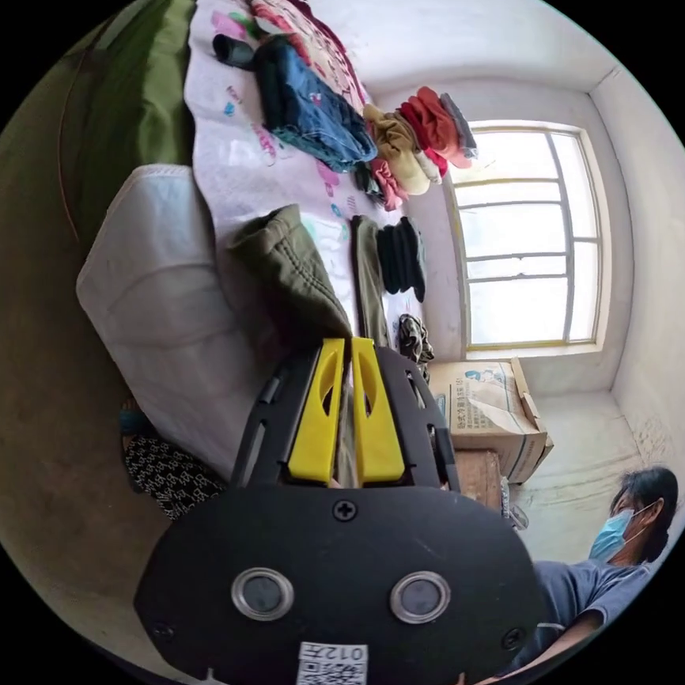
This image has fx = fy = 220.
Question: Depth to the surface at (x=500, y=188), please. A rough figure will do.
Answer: 73 inches.

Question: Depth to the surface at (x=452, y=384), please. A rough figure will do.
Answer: 81 inches.

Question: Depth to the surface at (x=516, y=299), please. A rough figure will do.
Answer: 90 inches.

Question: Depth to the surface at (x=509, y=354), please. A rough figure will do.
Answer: 95 inches.

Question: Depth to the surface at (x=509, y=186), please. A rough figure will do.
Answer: 70 inches.

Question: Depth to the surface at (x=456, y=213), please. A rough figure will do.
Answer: 81 inches.

